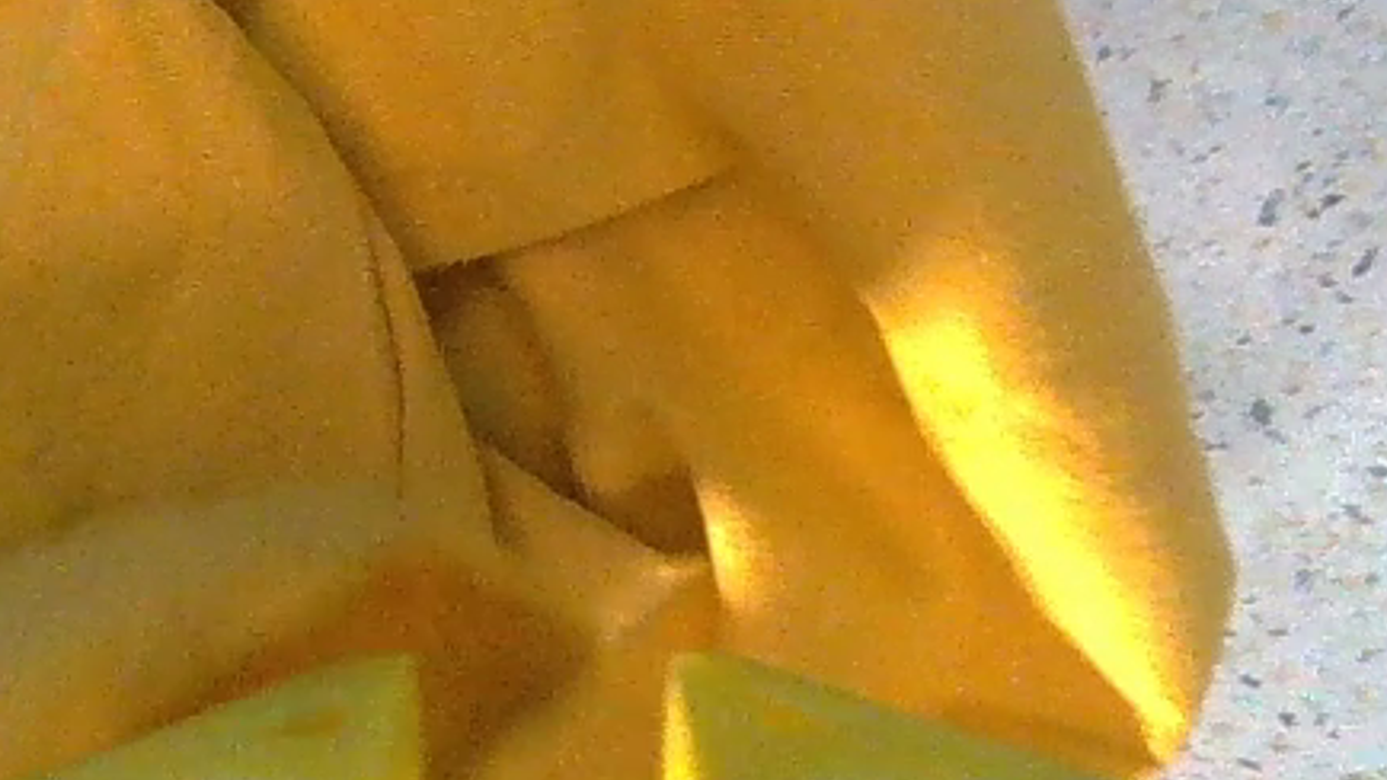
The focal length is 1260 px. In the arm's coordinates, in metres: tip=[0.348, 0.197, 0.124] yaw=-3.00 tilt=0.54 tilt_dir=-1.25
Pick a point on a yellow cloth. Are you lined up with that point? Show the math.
Yellow cloth: pixel (289, 71)
Going straight down, the gripper lands at: (593, 578)
Gap right in the picture ≈ -0.029 m
Gap up in the picture ≈ 0.057 m
Picture right, in the arm's axes = (cos(yaw), sin(yaw)) = (cos(-3.00), sin(-3.00)) = (-0.990, -0.141)
Picture up, in the arm's axes = (-sin(yaw), cos(yaw)) = (0.141, -0.990)
Move = gap right × picture right + gap up × picture up = -0.029 × (-0.990, -0.141) + 0.057 × (0.141, -0.990) = (0.037, -0.052) m
Target = tip + move = (0.348, 0.197) + (0.037, -0.052) = (0.385, 0.145) m
Length of the move = √(0.037² + (-0.052)²) = 0.064 m
Lined up (within 0.02 m)? 0.064 ≥ 0.02, so no
